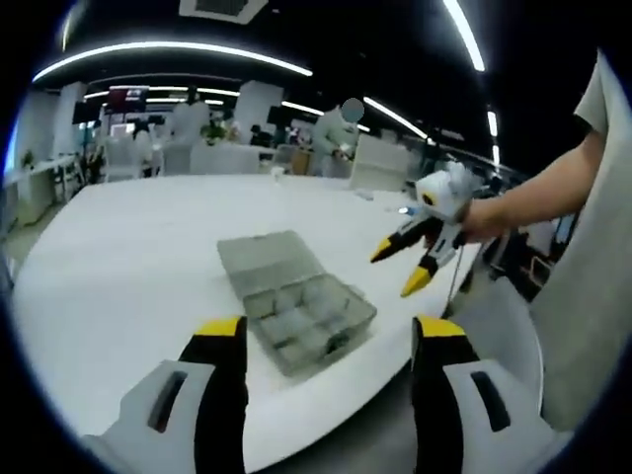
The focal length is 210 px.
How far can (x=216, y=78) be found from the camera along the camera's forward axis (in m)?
3.31

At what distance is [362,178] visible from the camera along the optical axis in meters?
1.35

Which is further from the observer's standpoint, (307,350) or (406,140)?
(406,140)

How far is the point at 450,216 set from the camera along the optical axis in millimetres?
261

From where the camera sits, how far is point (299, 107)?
4.29 metres

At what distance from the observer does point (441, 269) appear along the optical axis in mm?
567

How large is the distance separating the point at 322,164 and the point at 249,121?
3455 mm

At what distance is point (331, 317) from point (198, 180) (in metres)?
0.98

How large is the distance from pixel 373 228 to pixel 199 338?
740mm

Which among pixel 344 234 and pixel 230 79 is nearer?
pixel 344 234

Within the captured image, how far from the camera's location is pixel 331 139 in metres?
1.70

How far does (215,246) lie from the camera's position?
437mm

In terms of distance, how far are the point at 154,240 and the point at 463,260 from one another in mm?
988

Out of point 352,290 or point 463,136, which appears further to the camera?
point 463,136

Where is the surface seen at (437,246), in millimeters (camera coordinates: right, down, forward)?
(165, 24, 274)

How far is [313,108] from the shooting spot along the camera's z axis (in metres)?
4.34

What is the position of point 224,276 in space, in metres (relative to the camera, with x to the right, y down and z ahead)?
(-0.189, 0.087, 0.356)

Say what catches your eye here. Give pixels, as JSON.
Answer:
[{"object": "round white counter", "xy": [118, 257]}]
